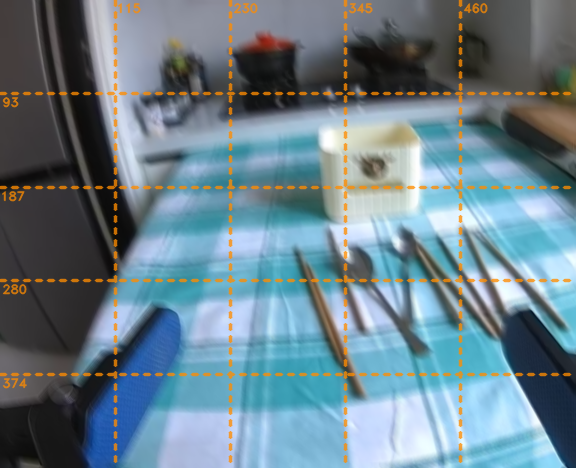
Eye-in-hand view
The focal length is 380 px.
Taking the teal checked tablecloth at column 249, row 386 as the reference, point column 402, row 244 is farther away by 15.4 centimetres.
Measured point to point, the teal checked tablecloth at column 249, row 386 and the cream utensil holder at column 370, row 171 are 37.2 centimetres apart.
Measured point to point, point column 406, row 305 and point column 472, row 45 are 130.6 centimetres apart.
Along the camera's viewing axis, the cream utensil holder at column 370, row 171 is 58.7 centimetres out.
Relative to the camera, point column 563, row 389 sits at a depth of 6.7 centimetres.
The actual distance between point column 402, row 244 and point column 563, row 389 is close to 48.2 centimetres.
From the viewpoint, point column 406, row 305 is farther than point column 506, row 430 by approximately 16.8 centimetres.
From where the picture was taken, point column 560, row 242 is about 48.7 centimetres away.
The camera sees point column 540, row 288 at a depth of 42.1 centimetres.
